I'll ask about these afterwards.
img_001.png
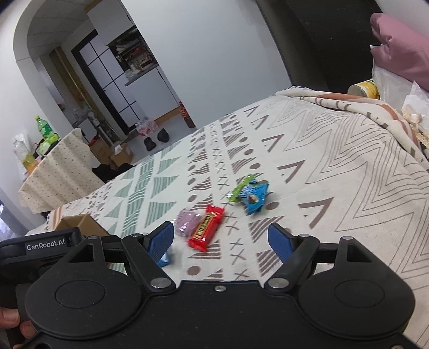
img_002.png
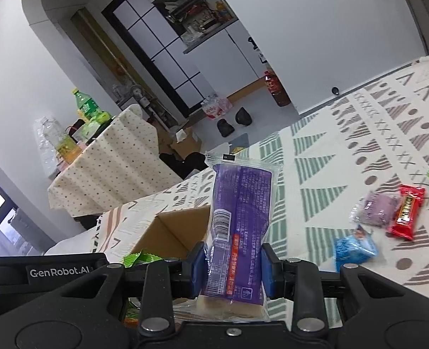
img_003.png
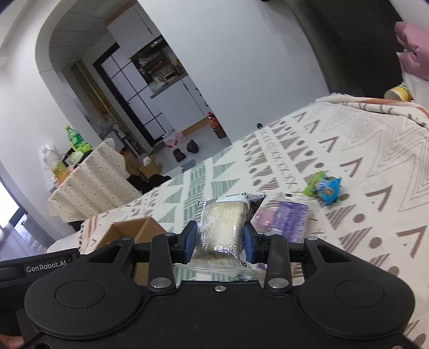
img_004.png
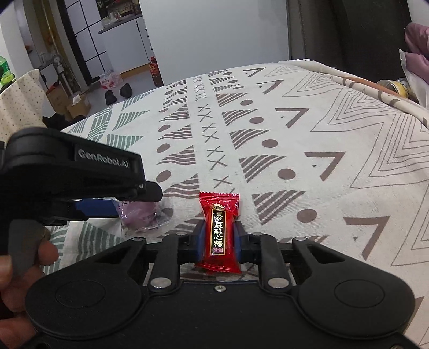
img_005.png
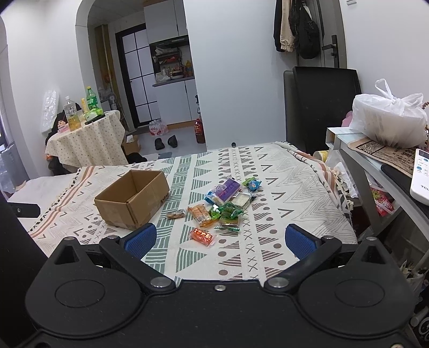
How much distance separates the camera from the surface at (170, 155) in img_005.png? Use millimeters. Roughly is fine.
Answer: The camera depth at the surface at (170, 155) in img_005.png is 2146 millimetres.
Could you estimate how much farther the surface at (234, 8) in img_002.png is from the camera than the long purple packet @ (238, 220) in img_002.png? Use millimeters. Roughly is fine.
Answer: Taking the long purple packet @ (238, 220) in img_002.png as the reference, the surface at (234, 8) in img_002.png is farther away by 1071 millimetres.
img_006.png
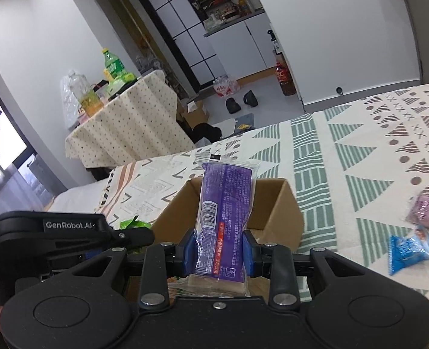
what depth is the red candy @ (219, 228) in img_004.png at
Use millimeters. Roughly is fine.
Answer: The red candy @ (219, 228) in img_004.png appears at a camera distance of 130 millimetres.
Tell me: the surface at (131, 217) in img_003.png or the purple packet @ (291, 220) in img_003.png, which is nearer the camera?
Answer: Between the surface at (131, 217) in img_003.png and the purple packet @ (291, 220) in img_003.png, the one that comes first in depth is the purple packet @ (291, 220) in img_003.png.
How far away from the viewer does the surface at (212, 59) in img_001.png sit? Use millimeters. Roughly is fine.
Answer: The distance between the camera and the surface at (212, 59) in img_001.png comes out to 1231 millimetres.
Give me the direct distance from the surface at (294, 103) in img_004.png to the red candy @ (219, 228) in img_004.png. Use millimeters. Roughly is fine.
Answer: The estimated distance from the red candy @ (219, 228) in img_004.png to the surface at (294, 103) in img_004.png is 207 millimetres.
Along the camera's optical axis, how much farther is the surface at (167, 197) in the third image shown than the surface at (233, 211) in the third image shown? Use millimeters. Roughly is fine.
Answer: The depth gap between the surface at (233, 211) in the third image shown and the farther surface at (167, 197) in the third image shown is 455 millimetres.
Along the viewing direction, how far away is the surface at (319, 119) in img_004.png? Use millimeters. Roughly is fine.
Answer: The distance between the camera and the surface at (319, 119) in img_004.png comes out to 217 millimetres.
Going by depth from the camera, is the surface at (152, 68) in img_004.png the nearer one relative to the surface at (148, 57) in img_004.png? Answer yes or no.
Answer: Yes
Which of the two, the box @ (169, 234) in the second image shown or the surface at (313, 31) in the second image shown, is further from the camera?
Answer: Between the surface at (313, 31) in the second image shown and the box @ (169, 234) in the second image shown, the one that lies farther from the camera is the surface at (313, 31) in the second image shown.
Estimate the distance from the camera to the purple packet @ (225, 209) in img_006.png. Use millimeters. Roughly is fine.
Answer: The camera is separated from the purple packet @ (225, 209) in img_006.png by 142 millimetres.
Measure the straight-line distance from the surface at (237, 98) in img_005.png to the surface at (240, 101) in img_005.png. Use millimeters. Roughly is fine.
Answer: A string stretched from the surface at (237, 98) in img_005.png to the surface at (240, 101) in img_005.png would measure 41 millimetres.
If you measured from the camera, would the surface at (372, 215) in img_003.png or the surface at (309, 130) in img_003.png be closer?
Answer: Of the surface at (372, 215) in img_003.png and the surface at (309, 130) in img_003.png, the lower depth value goes to the surface at (372, 215) in img_003.png.
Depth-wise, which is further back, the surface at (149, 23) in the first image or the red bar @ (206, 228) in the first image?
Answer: When the surface at (149, 23) in the first image and the red bar @ (206, 228) in the first image are compared by camera distance, the farther is the surface at (149, 23) in the first image.
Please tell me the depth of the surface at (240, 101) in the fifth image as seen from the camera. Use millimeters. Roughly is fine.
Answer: Looking through the camera, the surface at (240, 101) in the fifth image is about 1709 millimetres away.
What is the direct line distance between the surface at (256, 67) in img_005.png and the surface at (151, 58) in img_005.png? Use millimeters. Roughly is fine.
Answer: Measured in 3D, the distance from the surface at (256, 67) in img_005.png to the surface at (151, 58) in img_005.png is 2317 millimetres.
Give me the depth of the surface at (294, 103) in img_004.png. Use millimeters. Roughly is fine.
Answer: Relative to the camera, the surface at (294, 103) in img_004.png sits at a depth of 249 millimetres.
